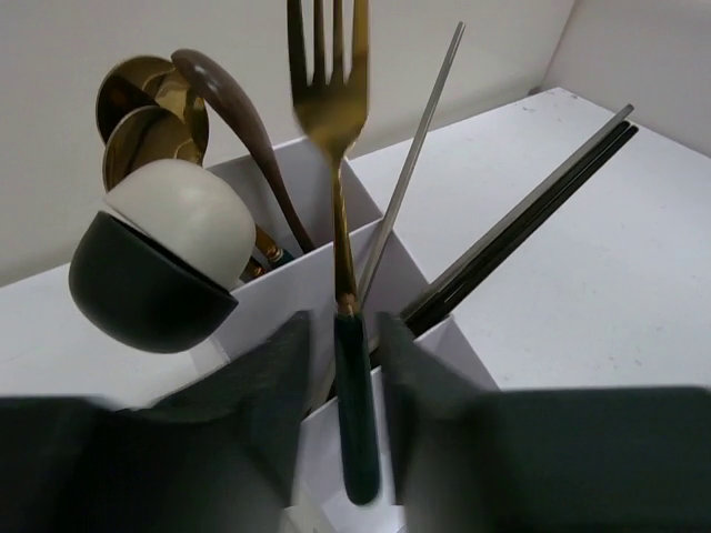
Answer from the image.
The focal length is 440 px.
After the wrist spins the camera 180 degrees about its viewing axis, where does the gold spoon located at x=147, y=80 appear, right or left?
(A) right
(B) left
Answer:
A
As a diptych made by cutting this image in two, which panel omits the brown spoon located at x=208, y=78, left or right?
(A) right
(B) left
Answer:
A
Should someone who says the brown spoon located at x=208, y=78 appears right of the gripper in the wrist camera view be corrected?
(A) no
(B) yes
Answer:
B
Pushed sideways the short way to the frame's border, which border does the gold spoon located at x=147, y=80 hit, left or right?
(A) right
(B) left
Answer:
B
